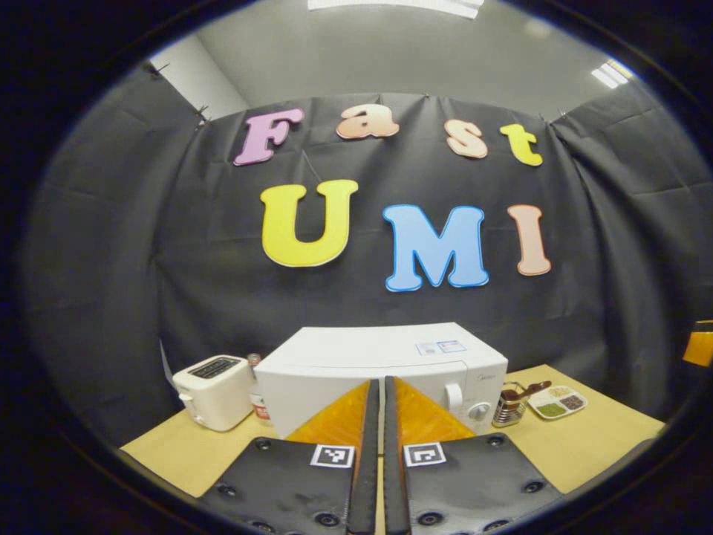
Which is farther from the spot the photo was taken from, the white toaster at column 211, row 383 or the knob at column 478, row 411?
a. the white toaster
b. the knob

a

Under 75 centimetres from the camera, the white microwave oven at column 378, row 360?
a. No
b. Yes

b

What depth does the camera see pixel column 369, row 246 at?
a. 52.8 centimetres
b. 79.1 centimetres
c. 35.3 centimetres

b

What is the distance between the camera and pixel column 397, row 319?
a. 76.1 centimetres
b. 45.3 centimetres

a

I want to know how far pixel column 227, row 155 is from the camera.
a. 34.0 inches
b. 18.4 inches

a

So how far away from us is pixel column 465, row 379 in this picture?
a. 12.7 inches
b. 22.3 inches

a

